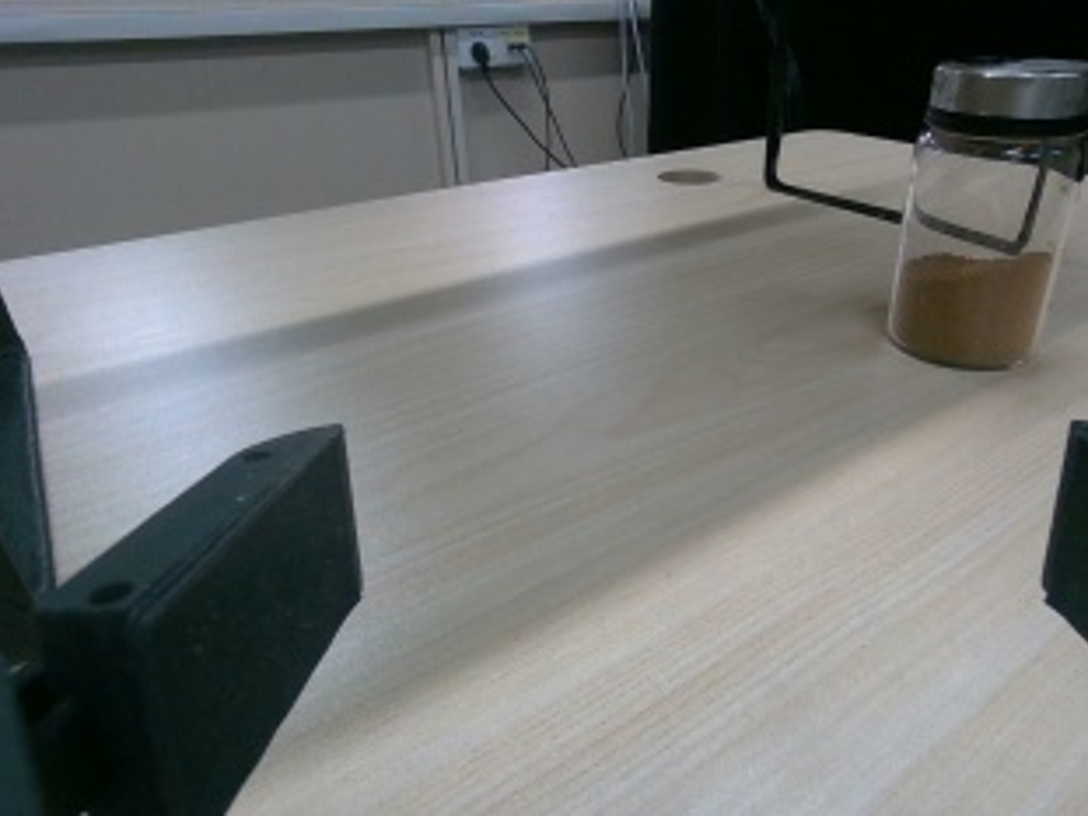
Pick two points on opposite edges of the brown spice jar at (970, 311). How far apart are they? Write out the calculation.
Real size ≈ 4.1 cm
Edge pixels: (970, 260), (970, 365)
Size in pixels = 365 - 260 = 105 px
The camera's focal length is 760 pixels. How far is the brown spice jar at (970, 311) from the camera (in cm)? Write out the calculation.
Depth = focal length * real size / size in pixels = 760 * 4.1 / 105 = 29.7 cm
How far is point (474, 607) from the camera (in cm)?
18.3
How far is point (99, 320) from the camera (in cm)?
33.9
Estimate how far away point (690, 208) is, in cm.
50.7
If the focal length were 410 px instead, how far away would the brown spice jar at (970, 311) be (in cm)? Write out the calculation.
Depth = focal length * real size / size in pixels = 410 * 4.1 / 105 = 16.0 cm
